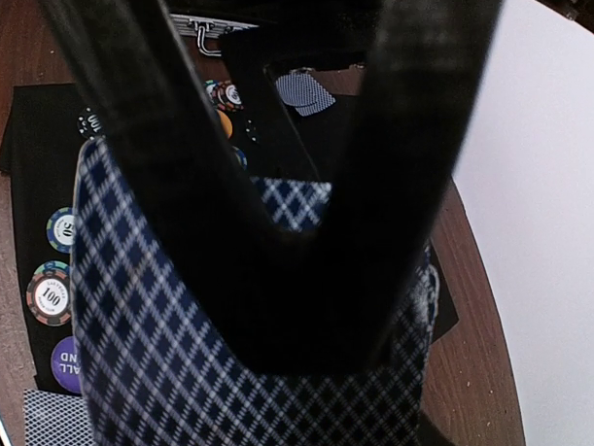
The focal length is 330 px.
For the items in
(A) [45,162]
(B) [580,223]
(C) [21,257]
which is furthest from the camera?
(B) [580,223]

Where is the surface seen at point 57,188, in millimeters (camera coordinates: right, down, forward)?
(-207, -28, 233)

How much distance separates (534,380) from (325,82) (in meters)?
0.67

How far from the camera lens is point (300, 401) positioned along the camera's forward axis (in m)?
0.05

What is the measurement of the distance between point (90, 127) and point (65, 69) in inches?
3.61

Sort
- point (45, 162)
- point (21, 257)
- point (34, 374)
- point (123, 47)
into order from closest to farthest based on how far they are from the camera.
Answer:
point (123, 47) < point (34, 374) < point (21, 257) < point (45, 162)

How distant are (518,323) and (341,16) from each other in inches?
24.69

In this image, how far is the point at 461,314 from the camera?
0.46m

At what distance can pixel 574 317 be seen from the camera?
1.347 ft

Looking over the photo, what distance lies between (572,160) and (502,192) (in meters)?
0.14

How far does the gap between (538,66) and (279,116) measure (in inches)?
21.41

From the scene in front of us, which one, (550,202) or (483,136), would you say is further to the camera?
(483,136)

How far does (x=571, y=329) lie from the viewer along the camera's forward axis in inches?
16.37

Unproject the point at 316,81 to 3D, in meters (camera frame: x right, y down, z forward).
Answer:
(0.028, -0.207, 0.451)

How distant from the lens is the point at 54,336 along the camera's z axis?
199mm

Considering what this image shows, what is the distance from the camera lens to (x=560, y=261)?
16.77 inches

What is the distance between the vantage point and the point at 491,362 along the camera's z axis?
18.59 inches

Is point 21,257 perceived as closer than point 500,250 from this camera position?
Yes

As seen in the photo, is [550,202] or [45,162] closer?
[45,162]

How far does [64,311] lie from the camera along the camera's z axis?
0.19m

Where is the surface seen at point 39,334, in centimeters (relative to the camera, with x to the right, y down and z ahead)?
(-20.2, 8.8, 19.3)

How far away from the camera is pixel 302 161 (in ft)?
0.31

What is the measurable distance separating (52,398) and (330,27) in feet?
0.90
